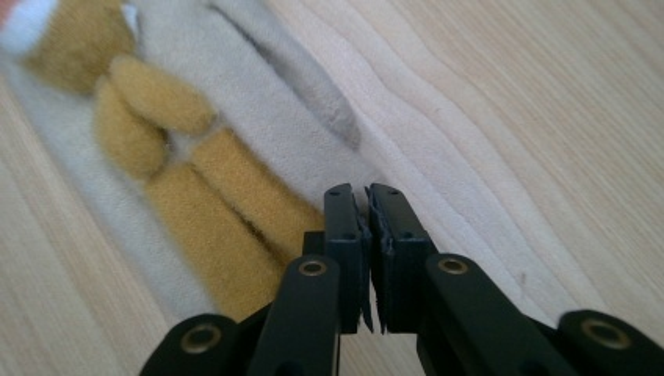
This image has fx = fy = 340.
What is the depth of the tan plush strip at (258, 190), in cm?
9.9
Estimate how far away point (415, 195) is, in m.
0.139
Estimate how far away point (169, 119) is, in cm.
11.3
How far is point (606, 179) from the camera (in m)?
0.146
